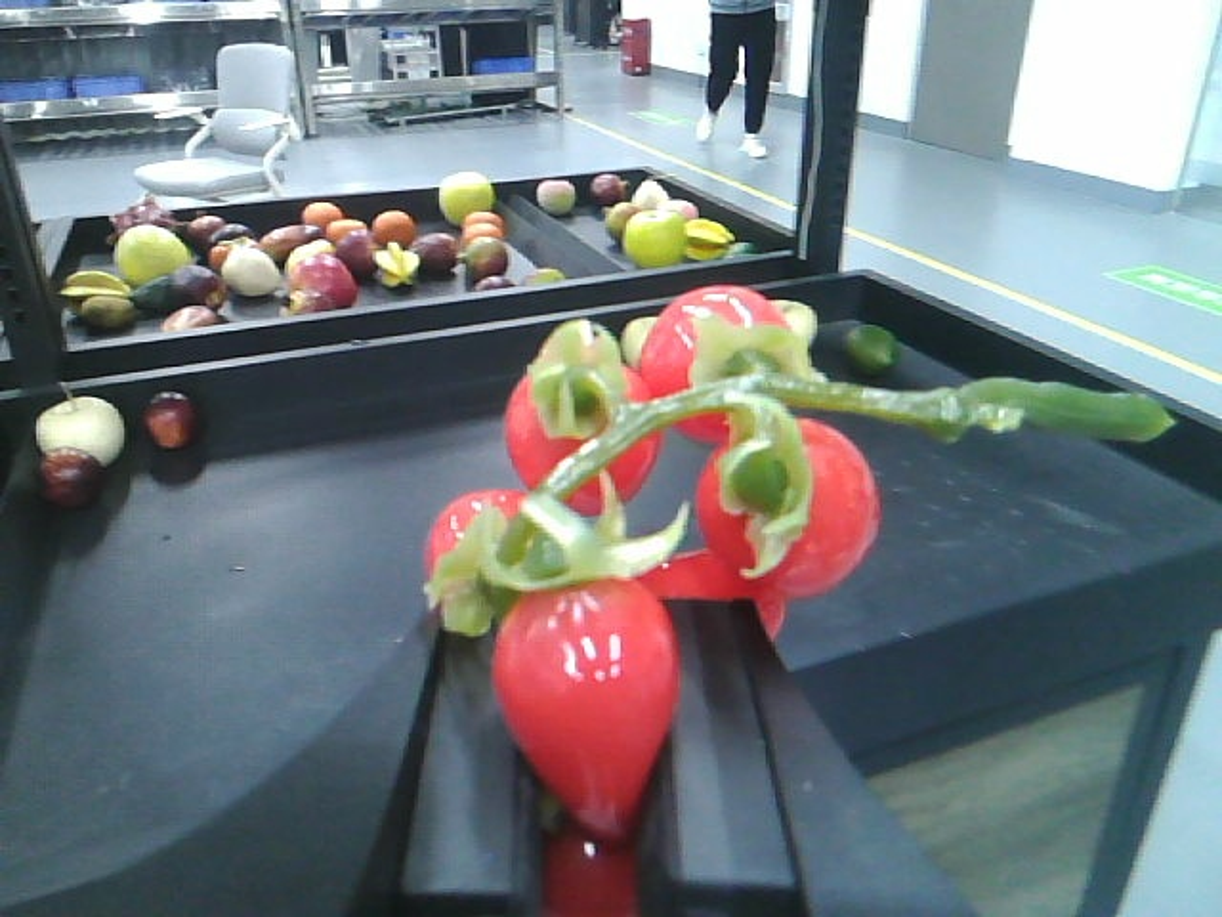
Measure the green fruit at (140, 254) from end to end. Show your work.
Real size ≈ 10.0 cm
Endpoints: (117, 265), (177, 237)
Apparent size = √((177 - 117)² + (265 - 237)²) = 66 px
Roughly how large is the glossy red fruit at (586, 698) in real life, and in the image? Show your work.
Real size ≈ 2.3 cm
Endpoints: (586, 585), (586, 830)
Apparent size = 830 - 585 = 245 px
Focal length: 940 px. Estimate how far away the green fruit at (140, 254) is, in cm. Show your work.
Depth = focal length · real size / apparent size = 940 · 10.0 / 66 = 142.4 cm
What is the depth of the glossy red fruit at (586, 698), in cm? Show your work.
Depth = focal length · real size / apparent size = 940 · 2.3 / 245 = 8.8 cm
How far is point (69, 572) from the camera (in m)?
0.87
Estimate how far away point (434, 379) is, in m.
1.23
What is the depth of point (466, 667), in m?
0.10
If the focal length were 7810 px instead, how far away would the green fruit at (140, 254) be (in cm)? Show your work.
Depth = focal length · real size / apparent size = 7810 · 10.0 / 66 = 1183.3 cm
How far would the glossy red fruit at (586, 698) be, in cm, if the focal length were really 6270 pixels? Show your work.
Depth = focal length · real size / apparent size = 6270 · 2.3 / 245 = 58.9 cm
